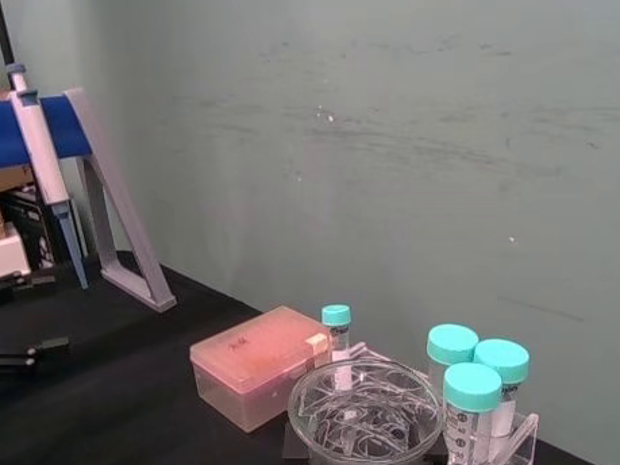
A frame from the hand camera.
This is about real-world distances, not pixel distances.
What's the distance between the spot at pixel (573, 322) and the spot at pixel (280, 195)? Just about 55.3cm.
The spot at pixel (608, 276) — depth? It's roughly 62.1cm from the lens.
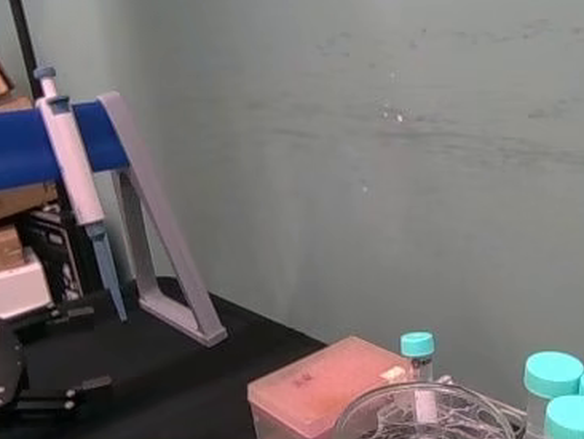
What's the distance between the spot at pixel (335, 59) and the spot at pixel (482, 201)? Just about 31.6cm.
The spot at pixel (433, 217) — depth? It's roughly 87.3cm from the lens.
